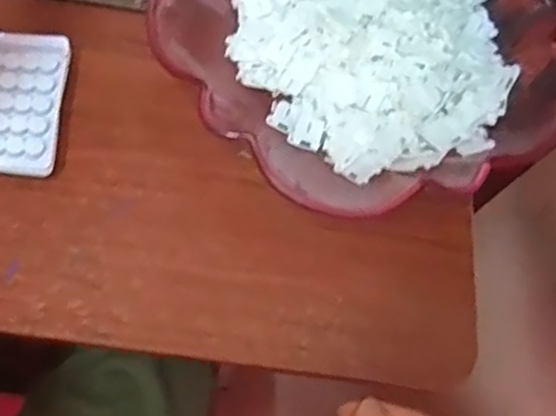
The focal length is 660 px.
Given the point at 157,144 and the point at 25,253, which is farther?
the point at 157,144

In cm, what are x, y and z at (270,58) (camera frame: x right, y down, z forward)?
(-0.6, -9.9, 43.8)

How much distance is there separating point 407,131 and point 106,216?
0.650 feet

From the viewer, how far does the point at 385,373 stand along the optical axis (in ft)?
1.28

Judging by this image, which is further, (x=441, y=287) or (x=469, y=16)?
(x=469, y=16)

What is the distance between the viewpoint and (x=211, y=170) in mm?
430

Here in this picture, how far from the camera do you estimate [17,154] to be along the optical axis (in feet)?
1.27

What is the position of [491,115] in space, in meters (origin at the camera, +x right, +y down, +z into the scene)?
(0.132, -0.058, 0.430)

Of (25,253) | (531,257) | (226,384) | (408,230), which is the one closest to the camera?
(25,253)

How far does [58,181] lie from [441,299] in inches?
9.77

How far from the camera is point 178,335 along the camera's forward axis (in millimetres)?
390

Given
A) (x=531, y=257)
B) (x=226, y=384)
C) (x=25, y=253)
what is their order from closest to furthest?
1. (x=25, y=253)
2. (x=226, y=384)
3. (x=531, y=257)

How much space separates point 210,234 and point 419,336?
0.14 metres

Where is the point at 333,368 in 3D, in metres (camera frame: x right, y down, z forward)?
(0.031, 0.093, 0.386)

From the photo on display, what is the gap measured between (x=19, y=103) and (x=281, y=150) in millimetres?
171

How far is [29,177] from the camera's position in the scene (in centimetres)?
38.7

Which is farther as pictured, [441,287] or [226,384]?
[226,384]

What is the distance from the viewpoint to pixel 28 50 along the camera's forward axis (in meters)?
0.41

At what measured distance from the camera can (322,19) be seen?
0.45 metres

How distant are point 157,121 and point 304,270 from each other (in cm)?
14.0

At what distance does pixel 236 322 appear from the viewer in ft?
1.30

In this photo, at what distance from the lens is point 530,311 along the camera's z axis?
3.472ft

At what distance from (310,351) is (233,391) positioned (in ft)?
1.70
